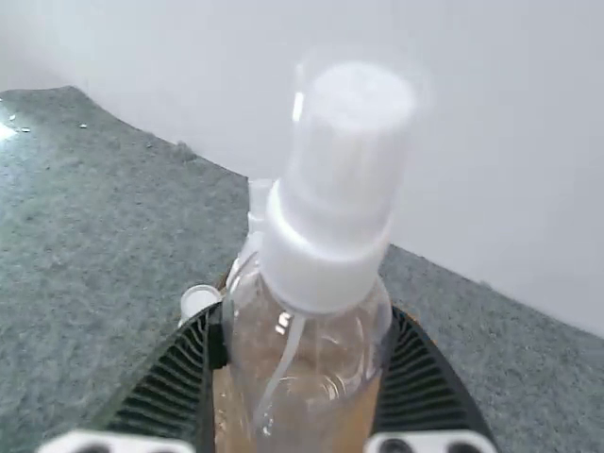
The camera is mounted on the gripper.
- deeper object, the surface at column 142, row 402 vs the surface at column 197, row 220: the surface at column 197, row 220
- distance camera to the surface at column 401, row 154: 16.6 inches
- extra camera distance the surface at column 144, row 57 compared to the surface at column 535, row 92: 7.4 inches
- shallower of the surface at column 63, row 227 and the surface at column 93, row 89: the surface at column 63, row 227
